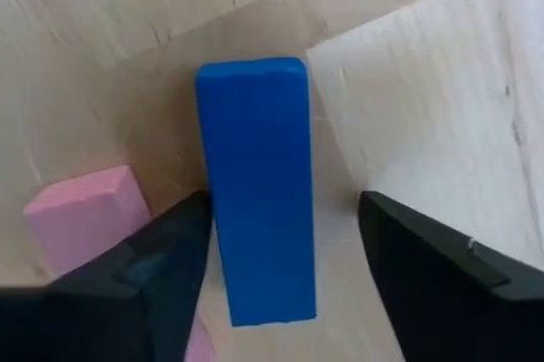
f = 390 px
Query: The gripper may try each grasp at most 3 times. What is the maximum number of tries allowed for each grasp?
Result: 3 tries
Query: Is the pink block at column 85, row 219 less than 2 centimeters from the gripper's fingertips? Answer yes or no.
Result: No
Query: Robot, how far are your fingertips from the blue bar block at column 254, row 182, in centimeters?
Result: ~2.7 centimeters
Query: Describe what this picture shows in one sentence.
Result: A blue rectangular block sits between two dark gripper fingers over a light wooden surface, with a pink block partly hidden at the left.
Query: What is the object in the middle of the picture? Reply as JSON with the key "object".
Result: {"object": "blue rectangular block"}
